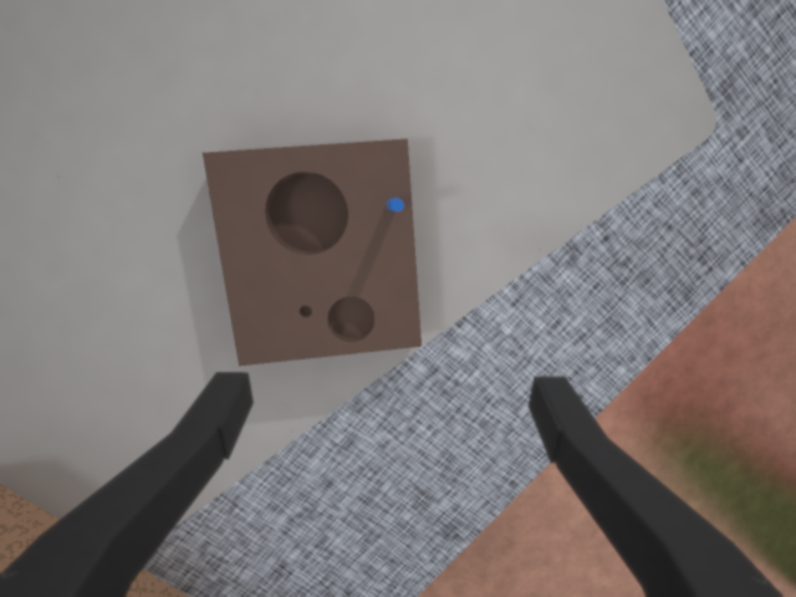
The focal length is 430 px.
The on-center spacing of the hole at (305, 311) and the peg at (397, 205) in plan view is 8.3 cm.
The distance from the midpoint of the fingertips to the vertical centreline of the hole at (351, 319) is 2.4 cm.
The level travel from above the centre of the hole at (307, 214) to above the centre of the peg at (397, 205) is 5.0 cm.
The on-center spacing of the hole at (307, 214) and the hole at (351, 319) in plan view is 6.9 cm.
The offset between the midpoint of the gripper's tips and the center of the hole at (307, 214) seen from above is 5.7 cm.
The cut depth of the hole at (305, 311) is 0.4 cm.
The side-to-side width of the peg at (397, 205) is 0.7 cm.
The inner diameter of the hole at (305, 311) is 0.8 cm.
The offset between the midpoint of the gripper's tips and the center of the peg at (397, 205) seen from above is 5.1 cm.
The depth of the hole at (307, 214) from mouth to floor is 1.6 cm.
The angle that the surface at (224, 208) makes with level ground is 0°.
